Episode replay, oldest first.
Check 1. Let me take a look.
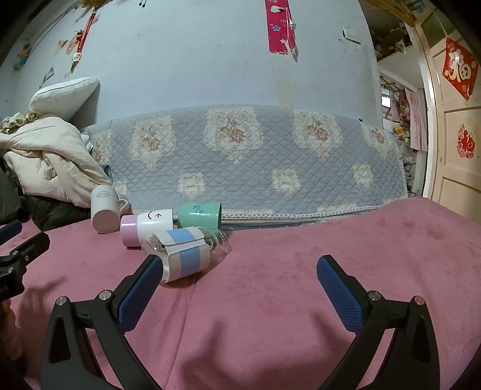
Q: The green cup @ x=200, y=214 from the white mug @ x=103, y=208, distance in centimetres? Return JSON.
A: {"value_cm": 22.5}
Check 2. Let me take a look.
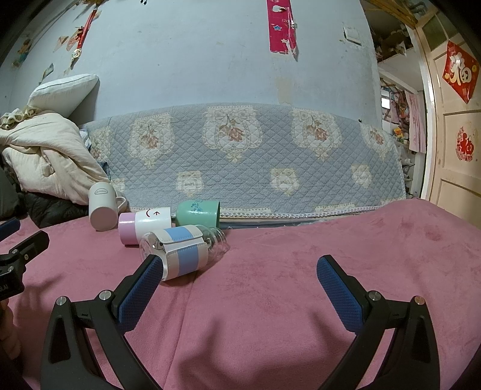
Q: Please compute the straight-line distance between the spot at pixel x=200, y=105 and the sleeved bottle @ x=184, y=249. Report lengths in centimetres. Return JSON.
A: {"value_cm": 51.6}
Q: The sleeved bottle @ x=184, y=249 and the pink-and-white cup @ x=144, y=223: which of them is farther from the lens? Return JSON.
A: {"value": "pink-and-white cup"}
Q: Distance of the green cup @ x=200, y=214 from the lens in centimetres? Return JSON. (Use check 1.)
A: {"value_cm": 36.8}
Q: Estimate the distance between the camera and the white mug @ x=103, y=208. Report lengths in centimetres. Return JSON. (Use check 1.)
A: {"value_cm": 32.7}
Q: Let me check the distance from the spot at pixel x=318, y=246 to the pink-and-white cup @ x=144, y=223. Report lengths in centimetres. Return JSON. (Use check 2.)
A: {"value_cm": 33.3}
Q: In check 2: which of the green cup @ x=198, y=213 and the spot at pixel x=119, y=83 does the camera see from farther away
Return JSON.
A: {"value": "spot at pixel x=119, y=83"}
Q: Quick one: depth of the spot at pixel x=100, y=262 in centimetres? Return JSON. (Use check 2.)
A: {"value_cm": 23.7}
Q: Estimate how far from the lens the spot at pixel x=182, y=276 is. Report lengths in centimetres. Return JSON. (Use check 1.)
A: {"value_cm": 25.0}
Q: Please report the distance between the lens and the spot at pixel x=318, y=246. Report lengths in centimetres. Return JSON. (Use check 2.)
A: {"value_cm": 33.6}
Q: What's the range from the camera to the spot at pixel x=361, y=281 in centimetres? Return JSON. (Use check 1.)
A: {"value_cm": 21.2}
